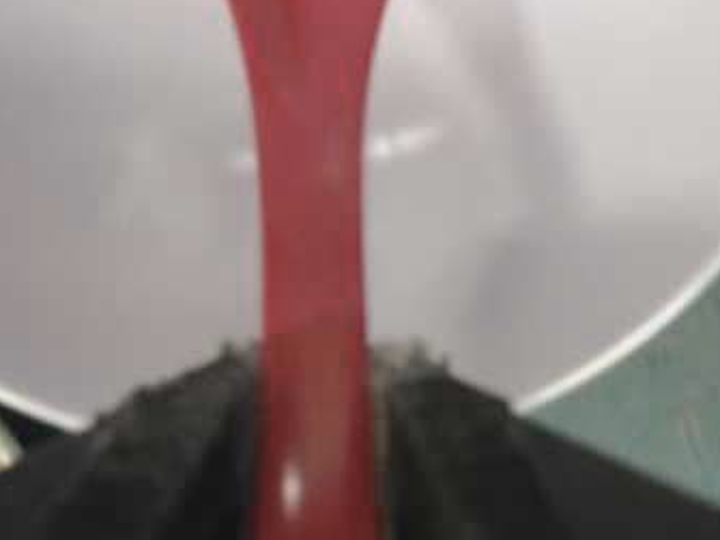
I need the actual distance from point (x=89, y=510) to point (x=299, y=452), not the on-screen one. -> 6.0 cm
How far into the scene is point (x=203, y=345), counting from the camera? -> 20.9 cm
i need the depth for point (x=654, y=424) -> 27.2 cm
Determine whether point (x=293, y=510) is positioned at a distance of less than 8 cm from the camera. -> No
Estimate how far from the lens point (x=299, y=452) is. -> 15.4 cm
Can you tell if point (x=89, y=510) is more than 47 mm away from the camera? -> Yes
